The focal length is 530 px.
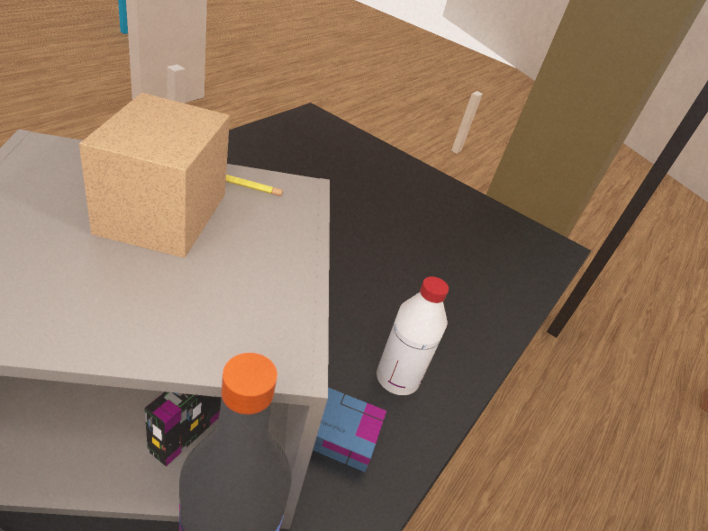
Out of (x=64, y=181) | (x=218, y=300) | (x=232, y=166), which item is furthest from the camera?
(x=232, y=166)

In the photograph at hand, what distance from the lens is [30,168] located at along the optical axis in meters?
0.527

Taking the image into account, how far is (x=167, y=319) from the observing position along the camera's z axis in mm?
420

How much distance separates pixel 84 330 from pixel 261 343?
130mm

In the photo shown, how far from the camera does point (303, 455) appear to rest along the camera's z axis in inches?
17.49

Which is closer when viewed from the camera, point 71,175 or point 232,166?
point 71,175

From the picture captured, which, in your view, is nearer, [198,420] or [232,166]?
[198,420]

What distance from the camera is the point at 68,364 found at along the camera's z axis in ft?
1.216

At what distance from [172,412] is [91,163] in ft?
0.774

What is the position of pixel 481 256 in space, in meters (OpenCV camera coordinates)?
(0.228, -0.015, 0.958)

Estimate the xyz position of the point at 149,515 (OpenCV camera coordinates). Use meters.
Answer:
(-0.193, 0.237, 0.506)

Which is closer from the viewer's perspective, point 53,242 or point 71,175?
point 53,242

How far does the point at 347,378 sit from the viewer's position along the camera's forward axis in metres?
0.690

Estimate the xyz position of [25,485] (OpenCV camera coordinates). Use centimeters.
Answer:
(-30.9, 20.7, 50.1)

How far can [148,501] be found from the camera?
513 mm

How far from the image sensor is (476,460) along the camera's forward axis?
1.566 metres

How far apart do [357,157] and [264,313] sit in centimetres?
75.5

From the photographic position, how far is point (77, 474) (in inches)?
20.42

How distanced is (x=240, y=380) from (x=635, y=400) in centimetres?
195.0

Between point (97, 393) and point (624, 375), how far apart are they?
1.899 m

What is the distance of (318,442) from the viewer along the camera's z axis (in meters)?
0.589

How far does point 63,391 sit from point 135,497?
0.499 ft

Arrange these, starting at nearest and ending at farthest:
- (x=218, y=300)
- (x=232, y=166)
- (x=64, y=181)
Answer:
(x=218, y=300)
(x=64, y=181)
(x=232, y=166)
